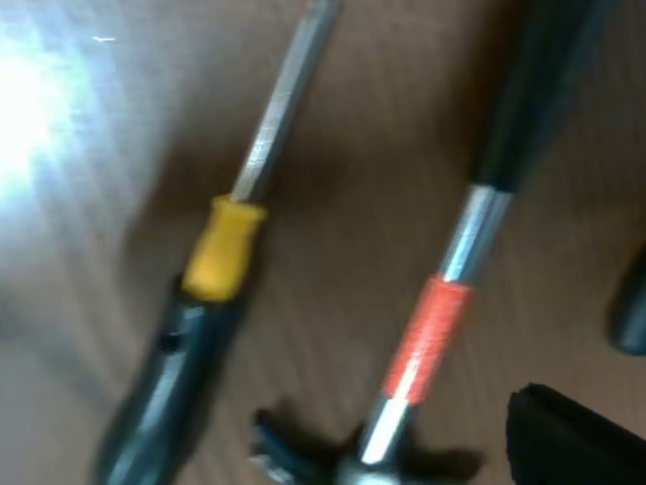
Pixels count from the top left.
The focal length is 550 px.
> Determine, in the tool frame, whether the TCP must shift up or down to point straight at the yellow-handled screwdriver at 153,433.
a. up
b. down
b.
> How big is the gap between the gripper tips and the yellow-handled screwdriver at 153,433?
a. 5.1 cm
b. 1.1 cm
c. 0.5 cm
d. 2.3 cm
a.
